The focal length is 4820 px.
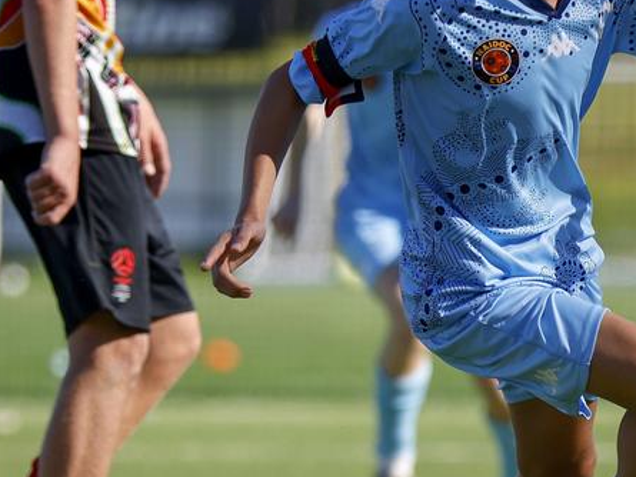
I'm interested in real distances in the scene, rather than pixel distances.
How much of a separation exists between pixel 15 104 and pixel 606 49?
1.59m

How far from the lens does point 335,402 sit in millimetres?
27961

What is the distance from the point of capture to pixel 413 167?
927cm

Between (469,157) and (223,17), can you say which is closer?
(469,157)

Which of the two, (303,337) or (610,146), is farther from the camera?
(610,146)

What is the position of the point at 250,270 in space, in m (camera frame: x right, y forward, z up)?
(-0.62, 44.95, -0.30)

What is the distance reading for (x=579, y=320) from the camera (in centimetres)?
877

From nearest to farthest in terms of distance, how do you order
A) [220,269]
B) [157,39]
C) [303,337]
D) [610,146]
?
[220,269], [303,337], [157,39], [610,146]

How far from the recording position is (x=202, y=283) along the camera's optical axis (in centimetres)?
4709

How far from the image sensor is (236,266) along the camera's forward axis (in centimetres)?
874

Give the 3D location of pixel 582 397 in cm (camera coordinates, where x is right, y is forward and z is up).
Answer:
(48, 879, -29)

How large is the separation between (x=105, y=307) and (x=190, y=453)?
11576 millimetres

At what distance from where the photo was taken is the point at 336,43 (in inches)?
363

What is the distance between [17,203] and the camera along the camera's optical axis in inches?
422

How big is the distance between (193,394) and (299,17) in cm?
1684

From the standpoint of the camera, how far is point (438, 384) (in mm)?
30317

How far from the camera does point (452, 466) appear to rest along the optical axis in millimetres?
20739

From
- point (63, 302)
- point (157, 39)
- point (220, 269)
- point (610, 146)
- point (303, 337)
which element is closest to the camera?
point (220, 269)

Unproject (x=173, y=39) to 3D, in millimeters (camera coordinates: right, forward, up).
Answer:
(-1370, 45882, 1893)

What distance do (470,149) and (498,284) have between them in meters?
0.32

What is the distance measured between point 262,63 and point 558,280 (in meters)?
41.5

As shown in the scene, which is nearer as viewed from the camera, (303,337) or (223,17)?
(303,337)

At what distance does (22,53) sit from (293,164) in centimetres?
587
